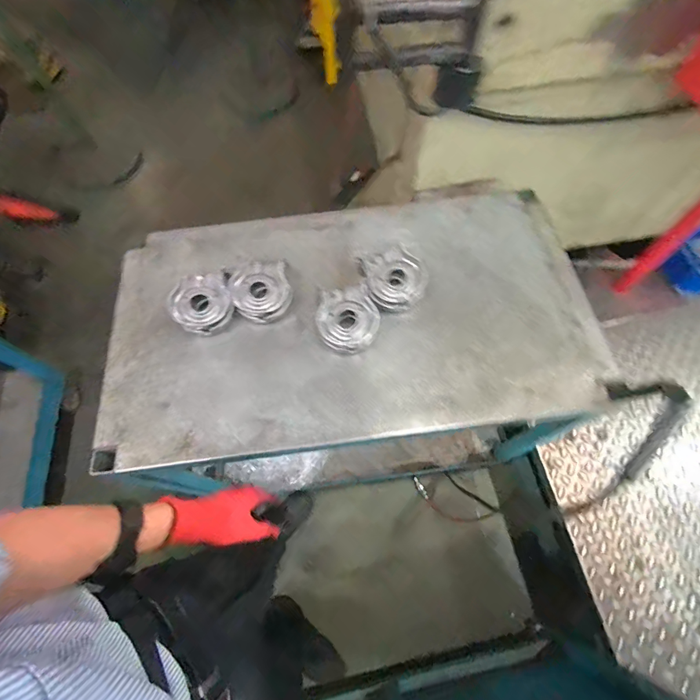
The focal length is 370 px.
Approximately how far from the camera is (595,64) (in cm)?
65.4

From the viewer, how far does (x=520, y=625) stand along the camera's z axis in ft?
3.656

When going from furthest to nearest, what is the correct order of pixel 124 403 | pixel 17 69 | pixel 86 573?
1. pixel 17 69
2. pixel 124 403
3. pixel 86 573

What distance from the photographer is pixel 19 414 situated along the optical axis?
1.263 metres

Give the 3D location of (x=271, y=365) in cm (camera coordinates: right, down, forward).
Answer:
(-14.3, 2.9, 67.5)

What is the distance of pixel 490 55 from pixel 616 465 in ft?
3.254

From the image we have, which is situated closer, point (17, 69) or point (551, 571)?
point (551, 571)

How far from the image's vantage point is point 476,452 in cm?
115.3

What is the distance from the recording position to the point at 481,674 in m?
0.931

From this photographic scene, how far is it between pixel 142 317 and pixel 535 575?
1311 mm

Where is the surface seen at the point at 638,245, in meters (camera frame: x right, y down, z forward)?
(0.850, -0.306, 1.093)

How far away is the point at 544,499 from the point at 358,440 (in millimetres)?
938

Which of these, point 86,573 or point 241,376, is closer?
point 86,573

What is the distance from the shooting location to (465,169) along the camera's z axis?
0.902 meters

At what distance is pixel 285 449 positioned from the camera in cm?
60.0

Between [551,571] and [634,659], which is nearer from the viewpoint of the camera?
[634,659]

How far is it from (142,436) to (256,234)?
449 millimetres

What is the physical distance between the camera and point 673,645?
2.730 ft

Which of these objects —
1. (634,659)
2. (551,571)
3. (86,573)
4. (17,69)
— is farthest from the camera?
(17,69)

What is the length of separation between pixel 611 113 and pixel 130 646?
1.152 meters

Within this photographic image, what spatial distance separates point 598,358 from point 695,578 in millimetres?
698

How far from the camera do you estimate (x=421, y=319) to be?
0.688 m

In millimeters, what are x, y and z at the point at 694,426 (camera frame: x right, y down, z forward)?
(956, 213, 1030)
